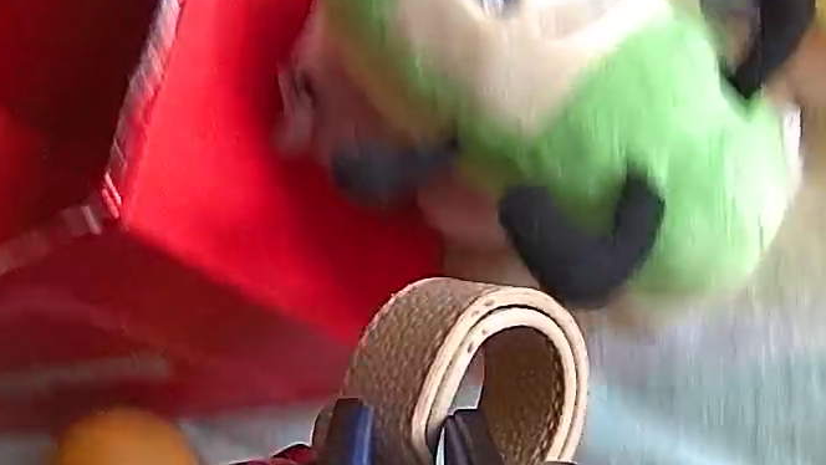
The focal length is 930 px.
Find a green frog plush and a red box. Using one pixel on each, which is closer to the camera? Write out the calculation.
Green frog plush: pixel (515, 16), depth: about 19.2 cm
Red box: pixel (93, 262), depth: about 23.1 cm
Comparison: 19.2 < 23.1
Closer: green frog plush
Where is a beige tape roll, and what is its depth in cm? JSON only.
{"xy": [411, 364], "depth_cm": 12.7}
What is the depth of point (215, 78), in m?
0.25
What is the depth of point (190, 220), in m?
0.23
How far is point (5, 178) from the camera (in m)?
0.50
